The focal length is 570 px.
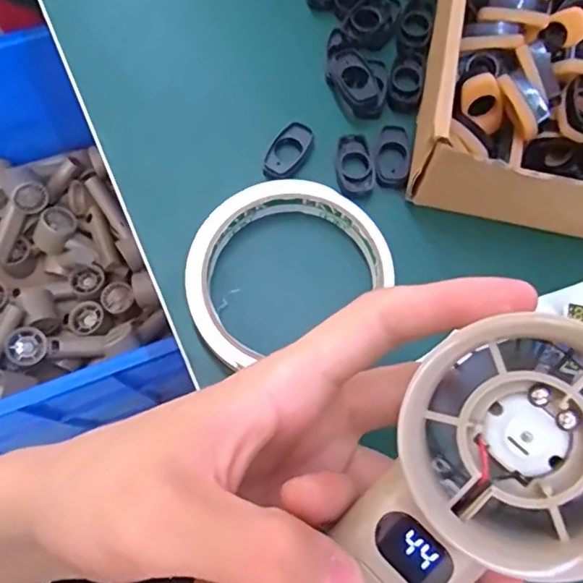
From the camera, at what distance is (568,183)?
0.234 m

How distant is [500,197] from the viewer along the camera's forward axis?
0.832ft

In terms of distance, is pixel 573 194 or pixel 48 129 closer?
pixel 573 194

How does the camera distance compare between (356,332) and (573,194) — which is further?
(573,194)

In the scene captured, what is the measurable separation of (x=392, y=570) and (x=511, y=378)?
5.9cm

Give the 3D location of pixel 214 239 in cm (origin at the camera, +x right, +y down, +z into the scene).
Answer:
(-3.5, -2.4, 26.4)

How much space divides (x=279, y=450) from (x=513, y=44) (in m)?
0.225

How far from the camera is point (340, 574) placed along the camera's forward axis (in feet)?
0.460

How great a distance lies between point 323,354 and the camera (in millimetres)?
169

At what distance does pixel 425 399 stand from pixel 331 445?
53 mm

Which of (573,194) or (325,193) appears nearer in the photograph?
(573,194)

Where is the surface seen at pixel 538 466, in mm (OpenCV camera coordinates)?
(59, 42, 138)

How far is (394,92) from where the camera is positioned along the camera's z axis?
29.9 cm

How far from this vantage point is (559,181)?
0.765 feet

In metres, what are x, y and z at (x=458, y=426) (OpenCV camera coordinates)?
(0.040, 0.033, 0.139)

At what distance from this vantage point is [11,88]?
2.667ft

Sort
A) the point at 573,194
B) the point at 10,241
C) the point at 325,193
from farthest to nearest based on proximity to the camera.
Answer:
the point at 10,241, the point at 325,193, the point at 573,194

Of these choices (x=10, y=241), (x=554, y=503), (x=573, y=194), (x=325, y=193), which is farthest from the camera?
(x=10, y=241)

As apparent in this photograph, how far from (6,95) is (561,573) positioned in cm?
90.3

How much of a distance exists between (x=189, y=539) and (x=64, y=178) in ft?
2.900

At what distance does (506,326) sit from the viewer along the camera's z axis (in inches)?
5.30

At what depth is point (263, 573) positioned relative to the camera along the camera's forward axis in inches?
5.03
